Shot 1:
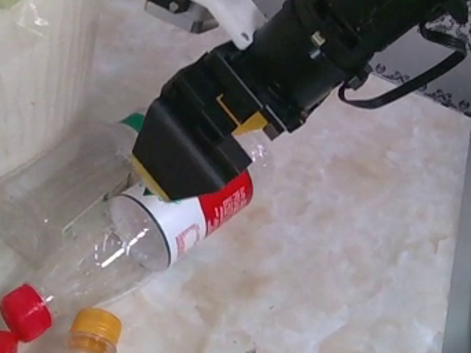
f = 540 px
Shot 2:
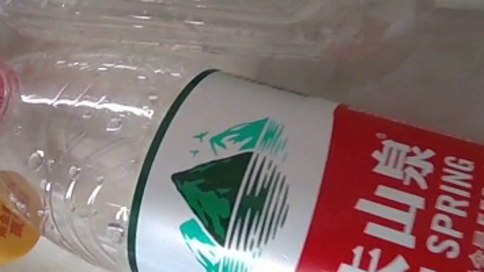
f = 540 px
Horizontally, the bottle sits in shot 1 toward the left.
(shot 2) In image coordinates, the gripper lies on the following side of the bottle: left.
